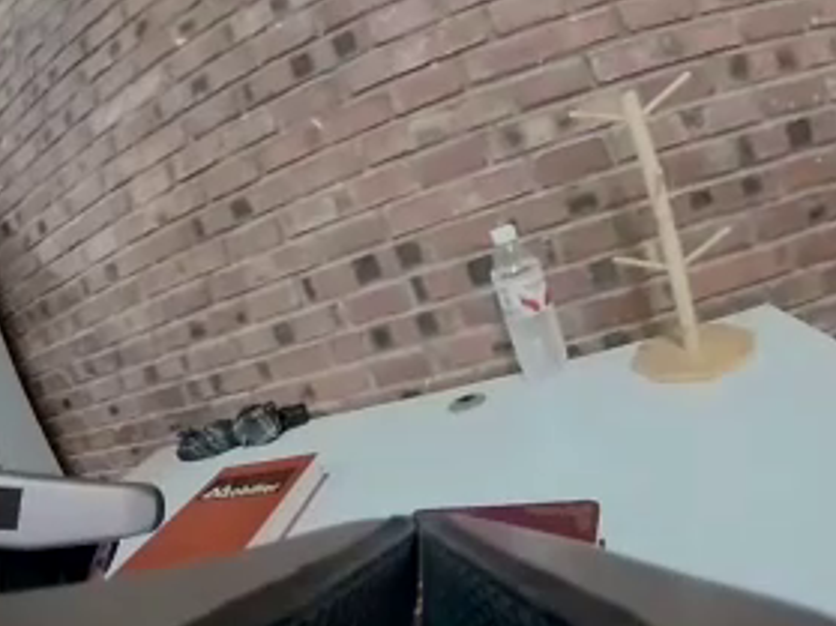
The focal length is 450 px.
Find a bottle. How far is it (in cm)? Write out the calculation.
Pixel: (519, 280)
Edges: (503, 225), (547, 371)
Apparent size = √((547 - 503)² + (371 - 225)²) = 152 px
Real size ≈ 21.3 cm
Distance = focal length · real size / apparent size = 450 · 21.3 / 152 = 63.1 cm
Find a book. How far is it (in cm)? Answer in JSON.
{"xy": [253, 501], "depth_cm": 48.7}
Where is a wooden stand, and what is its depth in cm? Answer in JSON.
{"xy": [699, 354], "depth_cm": 50.5}
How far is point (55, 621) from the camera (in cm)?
4.5
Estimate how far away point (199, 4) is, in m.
0.690
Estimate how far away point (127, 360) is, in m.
0.901
